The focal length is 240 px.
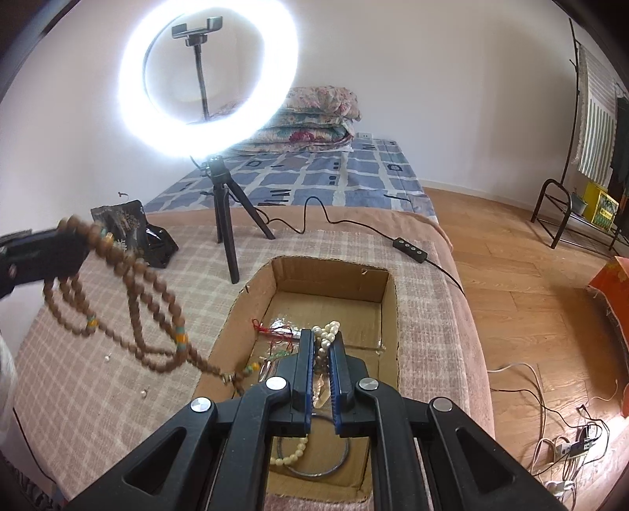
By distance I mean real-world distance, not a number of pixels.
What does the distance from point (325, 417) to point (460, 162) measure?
66.93 inches

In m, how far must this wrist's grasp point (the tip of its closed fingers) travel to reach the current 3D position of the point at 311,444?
0.146

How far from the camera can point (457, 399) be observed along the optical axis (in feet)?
0.704

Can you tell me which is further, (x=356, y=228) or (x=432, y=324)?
(x=356, y=228)

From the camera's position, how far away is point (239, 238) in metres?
0.478

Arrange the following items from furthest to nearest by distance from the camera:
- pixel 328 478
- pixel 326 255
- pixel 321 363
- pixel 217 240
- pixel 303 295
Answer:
1. pixel 217 240
2. pixel 326 255
3. pixel 303 295
4. pixel 328 478
5. pixel 321 363

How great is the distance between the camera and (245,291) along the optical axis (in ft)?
0.917

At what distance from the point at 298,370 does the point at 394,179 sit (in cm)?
80.8

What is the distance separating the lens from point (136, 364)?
0.848 ft

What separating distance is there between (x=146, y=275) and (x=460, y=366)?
32.0cm

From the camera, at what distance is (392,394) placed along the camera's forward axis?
0.238 ft

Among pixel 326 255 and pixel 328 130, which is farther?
pixel 328 130

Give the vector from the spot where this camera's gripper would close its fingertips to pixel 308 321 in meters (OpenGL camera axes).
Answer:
(-0.012, -0.025, -0.178)

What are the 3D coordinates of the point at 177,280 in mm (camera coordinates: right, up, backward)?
(-252, -13, -387)

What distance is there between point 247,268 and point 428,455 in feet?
1.286

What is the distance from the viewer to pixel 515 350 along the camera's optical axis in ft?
1.849

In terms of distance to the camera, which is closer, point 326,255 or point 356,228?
point 326,255

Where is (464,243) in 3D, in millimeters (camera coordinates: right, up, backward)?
(699, 142, -989)

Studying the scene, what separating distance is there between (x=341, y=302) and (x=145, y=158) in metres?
0.929

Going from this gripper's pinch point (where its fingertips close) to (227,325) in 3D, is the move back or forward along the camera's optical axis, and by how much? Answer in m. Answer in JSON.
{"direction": "forward", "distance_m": 0.113}

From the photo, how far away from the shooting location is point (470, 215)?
1197mm

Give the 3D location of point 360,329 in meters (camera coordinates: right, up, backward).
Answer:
(0.055, -0.070, -0.296)

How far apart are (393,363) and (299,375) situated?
0.154 metres

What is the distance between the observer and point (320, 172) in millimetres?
797

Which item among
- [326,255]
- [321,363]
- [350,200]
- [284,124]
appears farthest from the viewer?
[284,124]

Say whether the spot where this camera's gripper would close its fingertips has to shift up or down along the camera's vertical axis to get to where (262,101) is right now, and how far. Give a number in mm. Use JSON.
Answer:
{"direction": "up", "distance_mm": 252}

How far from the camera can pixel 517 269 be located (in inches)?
33.16
